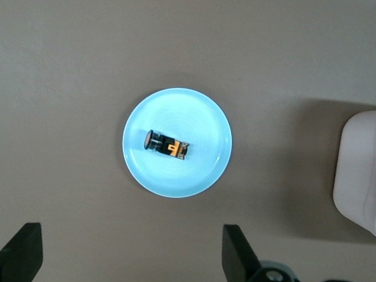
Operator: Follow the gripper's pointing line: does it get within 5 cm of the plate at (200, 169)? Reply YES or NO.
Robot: NO
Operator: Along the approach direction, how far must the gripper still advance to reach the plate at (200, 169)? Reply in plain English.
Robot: 36.9 cm or so.
